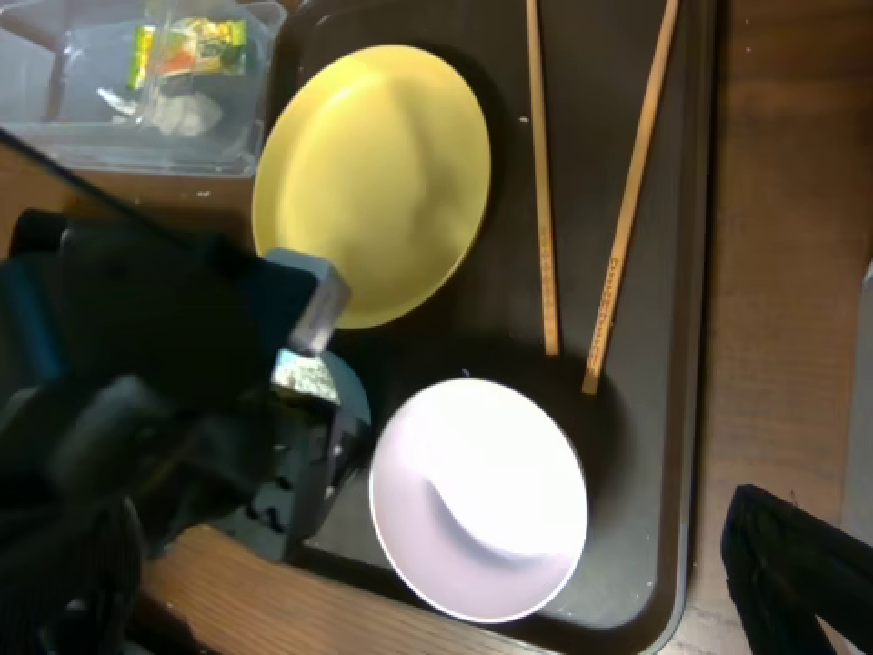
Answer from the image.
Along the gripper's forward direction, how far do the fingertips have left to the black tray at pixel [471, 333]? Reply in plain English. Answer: 24.6 centimetres.
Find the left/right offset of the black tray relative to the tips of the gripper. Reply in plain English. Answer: About 2.9 centimetres right.
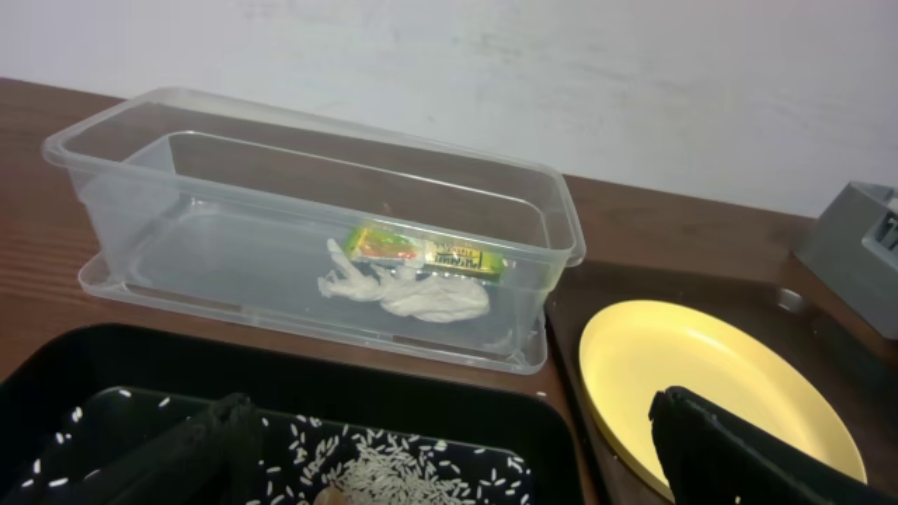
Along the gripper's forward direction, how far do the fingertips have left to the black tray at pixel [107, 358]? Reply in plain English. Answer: 11.7 centimetres.
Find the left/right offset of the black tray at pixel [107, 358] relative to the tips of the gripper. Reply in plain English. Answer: About 18.1 centimetres left.
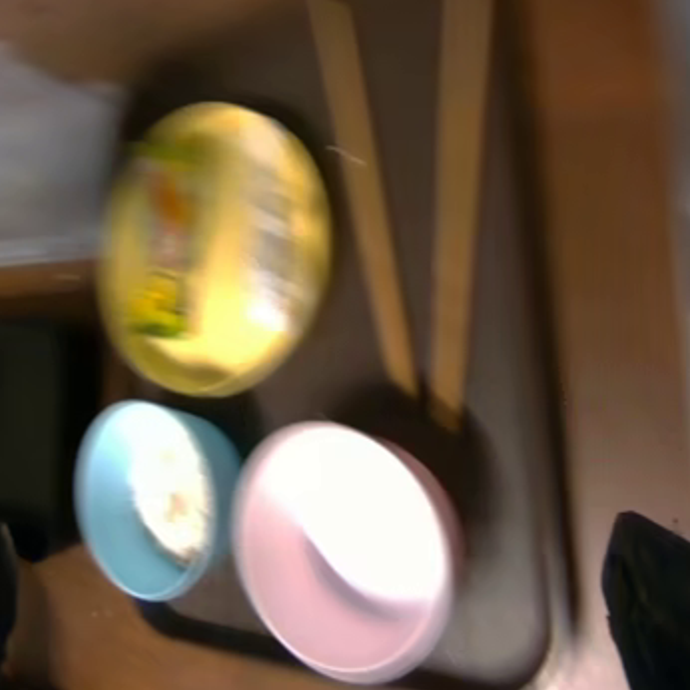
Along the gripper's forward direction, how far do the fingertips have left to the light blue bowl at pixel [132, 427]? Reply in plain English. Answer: 29.0 centimetres.
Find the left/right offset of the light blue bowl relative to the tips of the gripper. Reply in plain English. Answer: About 11.0 centimetres left.
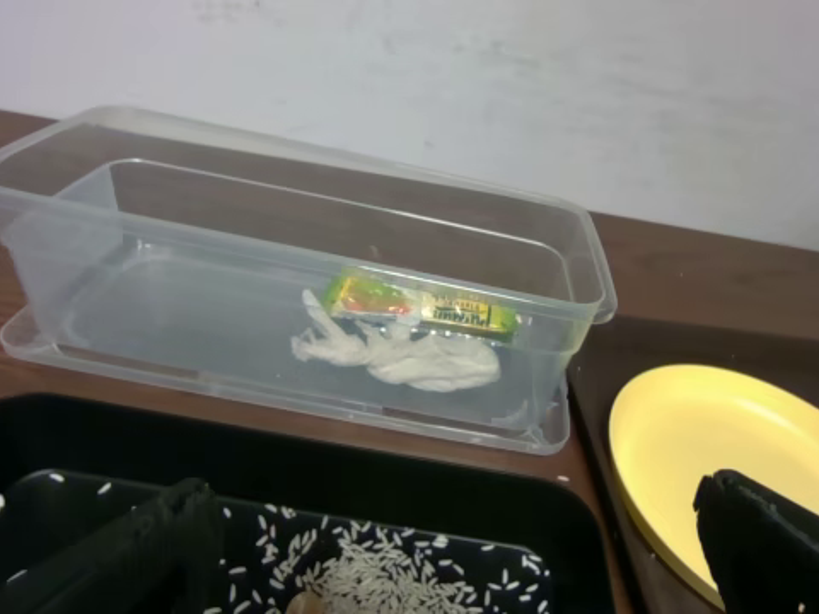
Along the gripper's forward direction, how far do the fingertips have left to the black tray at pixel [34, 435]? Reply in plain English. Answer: 11.7 centimetres.
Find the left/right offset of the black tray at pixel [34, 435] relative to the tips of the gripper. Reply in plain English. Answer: About 18.1 centimetres left.
